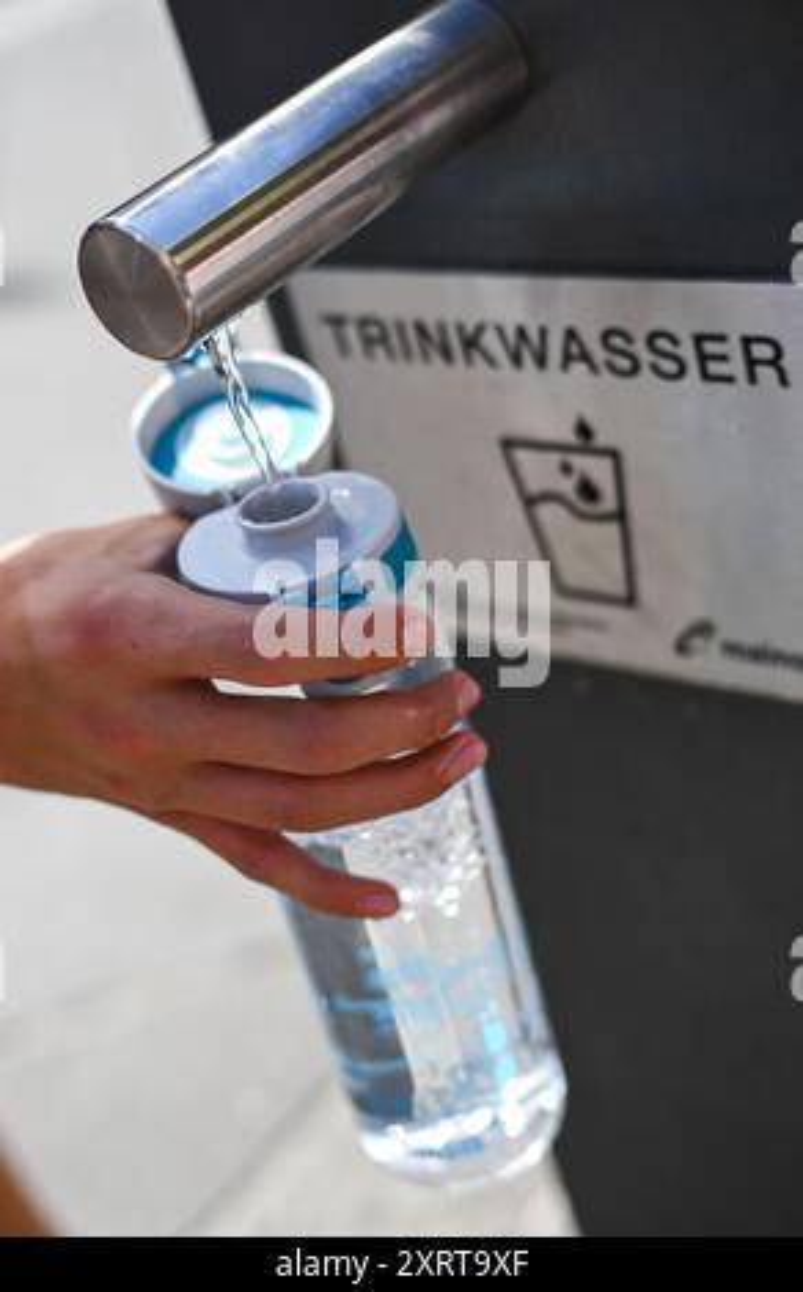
**What is the Euclidean distance between the point at (364, 534) and the clear plastic water bottle at (449, 875)? Roughly is fine.**
7 inches

**Estimate the distance between the camera and the clear plastic water bottle at (449, 875). Roughly is fine.**
37 inches

**Camera distance of the point at (636, 218)? Roughly is fine.**
32 inches

**Where along the depth axis is the point at (367, 177), counting from the camera? Roughly is fine.**
31 inches

**Is the point at (364, 534) less than 20 inches away from where the picture was taken? Write 1 for yes and 0 for no.**
0

**What's the distance from my viewpoint to the point at (576, 889)? Roughly is fine.**
40 inches

**How much is the distance from the point at (367, 177) to the point at (636, 218)? Roughly is fine.**
3 inches

